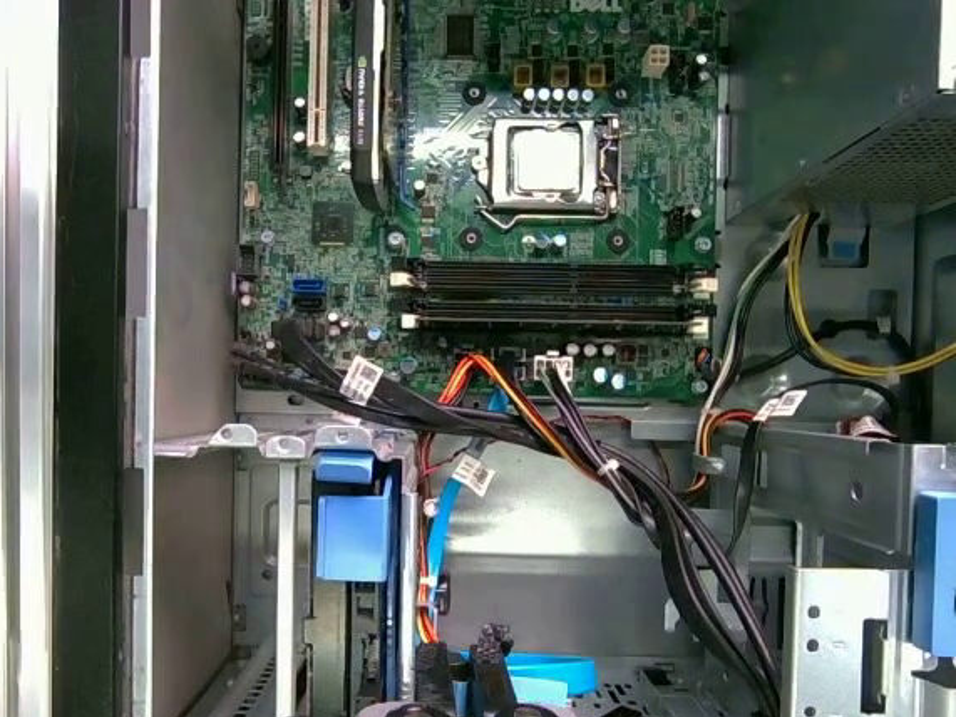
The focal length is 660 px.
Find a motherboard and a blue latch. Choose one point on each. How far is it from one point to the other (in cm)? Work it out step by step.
Motherboard: pixel (478, 175), depth: about 34.1 cm
Blue latch: pixel (355, 526), depth: about 20.4 cm
Offset across the image: about 16.4 cm
Depth offset = 34.1 - 20.4 = 13.7 cm
Total distance = sqrt(offset across the image^2 + depth offset^2) = sqrt(16.4^2 + 13.7^2) = 21.4 cm
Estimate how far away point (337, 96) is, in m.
0.341
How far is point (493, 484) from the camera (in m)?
0.361
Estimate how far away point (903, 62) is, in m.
0.212
